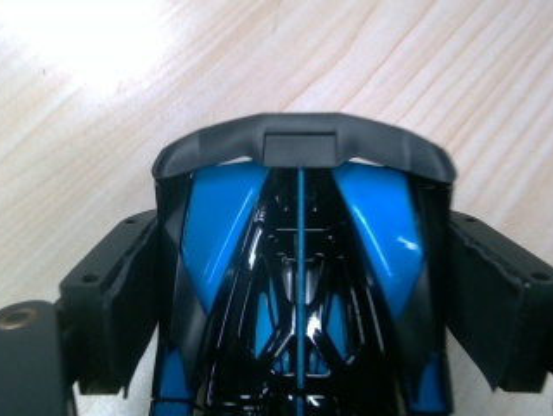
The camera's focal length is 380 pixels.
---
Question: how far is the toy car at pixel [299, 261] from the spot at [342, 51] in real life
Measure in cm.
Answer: Going straight from the spot at [342, 51] to the toy car at pixel [299, 261] covers 10.0 cm.

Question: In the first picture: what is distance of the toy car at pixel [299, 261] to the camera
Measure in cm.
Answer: The camera sees the toy car at pixel [299, 261] at a depth of 7.3 cm.

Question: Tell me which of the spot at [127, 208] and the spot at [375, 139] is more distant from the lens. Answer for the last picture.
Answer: Of the spot at [127, 208] and the spot at [375, 139], the more remote from the camera is the spot at [127, 208].

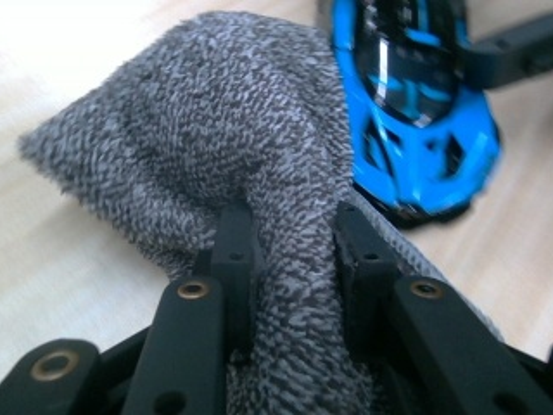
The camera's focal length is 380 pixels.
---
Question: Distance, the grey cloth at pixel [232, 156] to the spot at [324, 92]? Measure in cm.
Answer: A straight line from the grey cloth at pixel [232, 156] to the spot at [324, 92] would be 3.2 cm long.

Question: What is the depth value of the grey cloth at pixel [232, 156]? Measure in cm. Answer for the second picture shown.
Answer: The grey cloth at pixel [232, 156] has a depth from the camera of 8.8 cm.

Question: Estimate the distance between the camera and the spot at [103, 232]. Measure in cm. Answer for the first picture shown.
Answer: From the lens, the spot at [103, 232] is about 11.6 cm away.

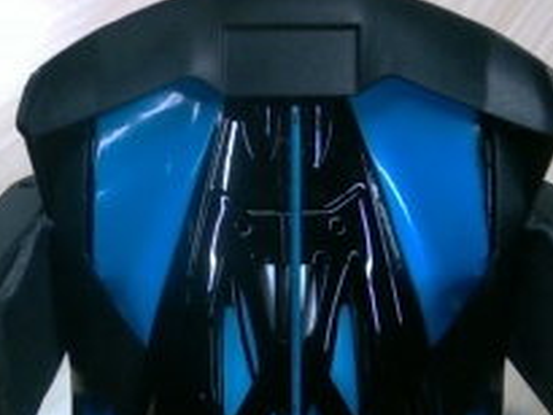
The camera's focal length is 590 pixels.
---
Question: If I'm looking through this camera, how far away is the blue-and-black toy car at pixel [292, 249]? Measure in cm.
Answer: The blue-and-black toy car at pixel [292, 249] lies at roughly 7.5 cm from the camera.

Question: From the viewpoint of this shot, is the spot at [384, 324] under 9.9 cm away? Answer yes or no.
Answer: Yes

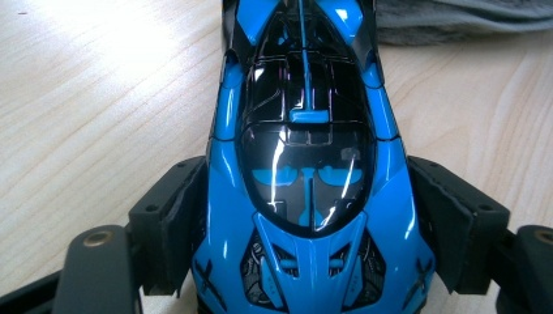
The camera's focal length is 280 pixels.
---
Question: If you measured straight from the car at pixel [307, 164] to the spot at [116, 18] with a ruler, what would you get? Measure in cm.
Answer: The spot at [116, 18] lies at a distance from the car at pixel [307, 164] of about 15.8 cm.

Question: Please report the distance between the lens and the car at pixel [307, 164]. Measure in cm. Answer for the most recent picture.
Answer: The camera sees the car at pixel [307, 164] at a depth of 7.6 cm.

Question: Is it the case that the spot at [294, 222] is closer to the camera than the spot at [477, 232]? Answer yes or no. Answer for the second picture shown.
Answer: Yes

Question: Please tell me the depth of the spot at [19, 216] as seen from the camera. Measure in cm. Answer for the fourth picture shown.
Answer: The spot at [19, 216] appears at a camera distance of 10.5 cm.

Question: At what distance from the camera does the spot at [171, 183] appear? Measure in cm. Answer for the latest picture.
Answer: The spot at [171, 183] is at a depth of 7.5 cm.

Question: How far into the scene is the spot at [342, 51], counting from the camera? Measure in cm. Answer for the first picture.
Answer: The range from the camera to the spot at [342, 51] is 14.2 cm.

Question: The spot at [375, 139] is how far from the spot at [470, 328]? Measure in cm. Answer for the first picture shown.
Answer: Straight-line distance, the spot at [470, 328] to the spot at [375, 139]: 4.3 cm.

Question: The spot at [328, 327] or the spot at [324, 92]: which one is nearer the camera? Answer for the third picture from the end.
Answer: Weighing the spot at [328, 327] against the spot at [324, 92] for camera distance, the nearer is the spot at [328, 327].

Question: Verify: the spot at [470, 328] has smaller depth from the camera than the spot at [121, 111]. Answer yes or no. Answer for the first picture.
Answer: Yes

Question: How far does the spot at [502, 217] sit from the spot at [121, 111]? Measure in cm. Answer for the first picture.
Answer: distance from the spot at [121, 111] to the spot at [502, 217] is roughly 13.1 cm

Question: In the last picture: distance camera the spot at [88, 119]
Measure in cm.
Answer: Along the camera's viewing axis, the spot at [88, 119] is 12.8 cm out.

